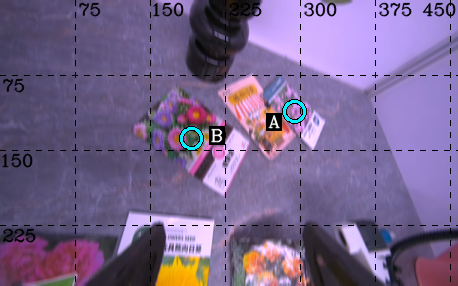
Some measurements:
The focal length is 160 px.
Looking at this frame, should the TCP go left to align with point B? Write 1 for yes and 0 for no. 1
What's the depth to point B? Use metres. 0.275 m or so.
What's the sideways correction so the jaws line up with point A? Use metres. 0.160 m to the right, roughly.
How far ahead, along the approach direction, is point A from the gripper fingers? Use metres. Approximately 0.328 m.
